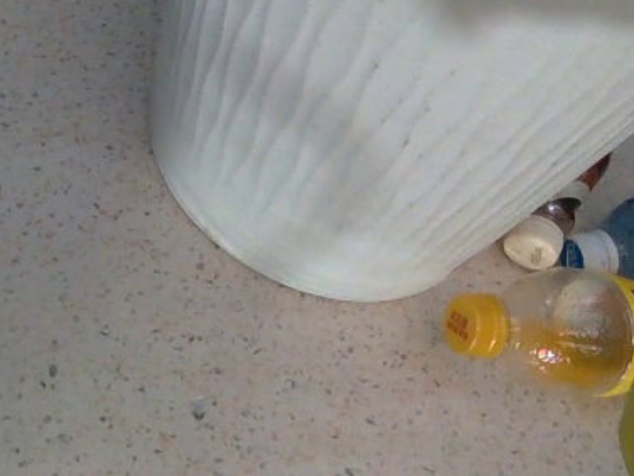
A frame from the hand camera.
The left/right gap between the gripper fingers and the orange juice bottle at 585,329 measures six inches to the right.
The forward distance from the fingertips along the approach axis to the orange juice bottle at 585,329 is seven inches.
